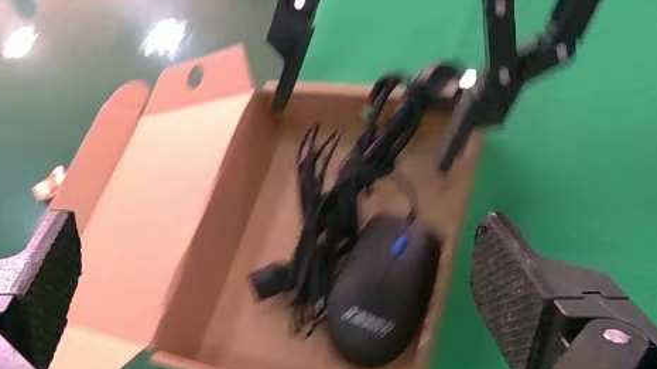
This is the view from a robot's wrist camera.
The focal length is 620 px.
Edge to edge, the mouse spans six centimetres.
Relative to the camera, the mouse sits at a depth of thirty-nine centimetres.
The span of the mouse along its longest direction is ten centimetres.
